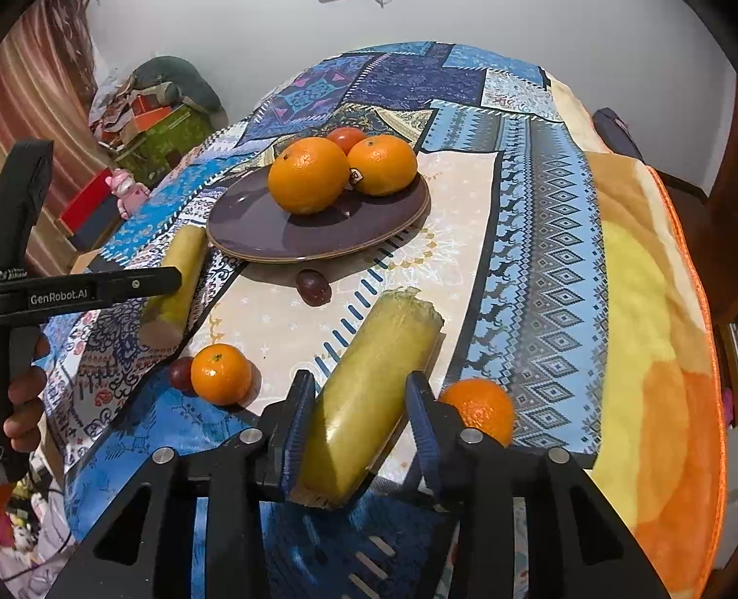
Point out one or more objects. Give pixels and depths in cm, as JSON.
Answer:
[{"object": "rough-skinned mandarin", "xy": [480, 408], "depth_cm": 10.4}, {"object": "red tomato", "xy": [347, 136], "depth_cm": 25.8}, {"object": "counter", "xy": [550, 259], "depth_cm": 16.3}, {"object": "small orange", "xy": [221, 373], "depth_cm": 13.4}, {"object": "dark red grape", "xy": [181, 373], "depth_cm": 14.0}]

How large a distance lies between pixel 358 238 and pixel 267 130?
37.9 centimetres

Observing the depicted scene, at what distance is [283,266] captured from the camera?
20.9cm

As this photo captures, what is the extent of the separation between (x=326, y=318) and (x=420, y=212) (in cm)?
10.3

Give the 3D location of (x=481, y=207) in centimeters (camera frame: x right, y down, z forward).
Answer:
(8.6, -7.1, 21.0)

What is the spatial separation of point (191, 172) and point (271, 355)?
0.417 metres

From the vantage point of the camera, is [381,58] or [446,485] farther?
[381,58]

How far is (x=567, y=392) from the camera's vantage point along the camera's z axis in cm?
12.2

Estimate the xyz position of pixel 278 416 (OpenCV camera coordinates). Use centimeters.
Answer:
(-2.8, 3.7, 8.5)

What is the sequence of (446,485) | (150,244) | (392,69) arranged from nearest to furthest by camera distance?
(446,485)
(150,244)
(392,69)

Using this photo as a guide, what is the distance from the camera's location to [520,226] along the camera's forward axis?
18.8 cm

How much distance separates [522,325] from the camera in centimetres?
15.0

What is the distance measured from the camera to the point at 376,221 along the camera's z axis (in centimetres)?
22.1

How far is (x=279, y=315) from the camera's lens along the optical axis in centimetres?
18.4

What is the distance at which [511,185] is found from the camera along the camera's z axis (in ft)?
0.679

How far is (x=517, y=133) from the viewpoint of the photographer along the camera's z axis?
284mm

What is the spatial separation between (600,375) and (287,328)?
184 mm

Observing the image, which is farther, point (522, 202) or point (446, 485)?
point (522, 202)
